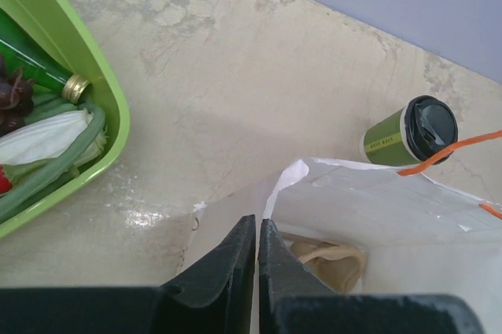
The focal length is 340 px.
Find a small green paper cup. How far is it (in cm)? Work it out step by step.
Position in the image: (421, 128)
Endpoints: (369, 159), (451, 110)
Size in the image = √((451 - 369)² + (159 - 110)²) = 96 px
True size ≈ 12.6 cm
Depth = focal length · true size / size in the image = 340 · 12.6 / 96 = 44.6 cm
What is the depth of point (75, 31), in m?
0.303
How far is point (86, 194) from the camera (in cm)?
34.8
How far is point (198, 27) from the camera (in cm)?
44.3
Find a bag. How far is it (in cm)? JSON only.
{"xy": [445, 246], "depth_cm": 29.5}
